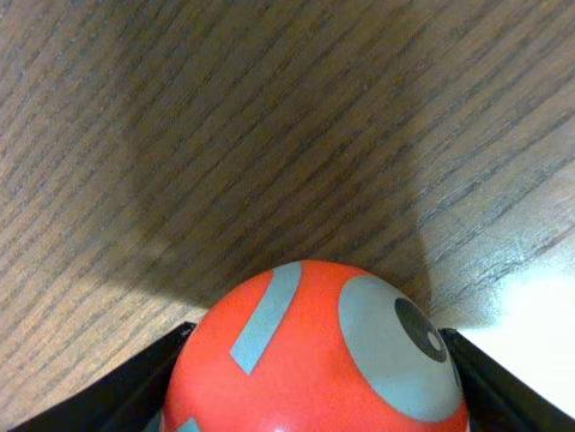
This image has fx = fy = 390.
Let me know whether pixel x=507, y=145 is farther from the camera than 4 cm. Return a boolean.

true

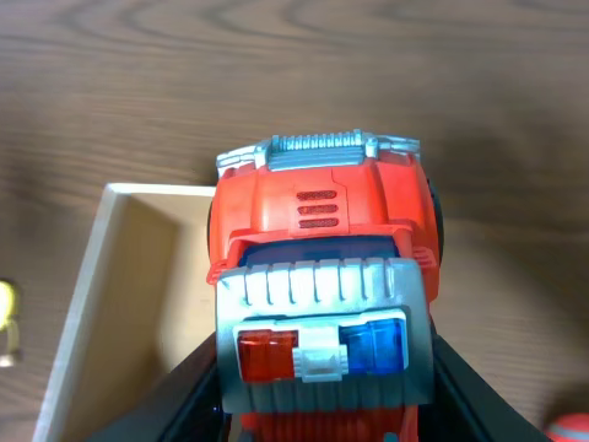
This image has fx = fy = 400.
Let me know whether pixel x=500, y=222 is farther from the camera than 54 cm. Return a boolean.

false

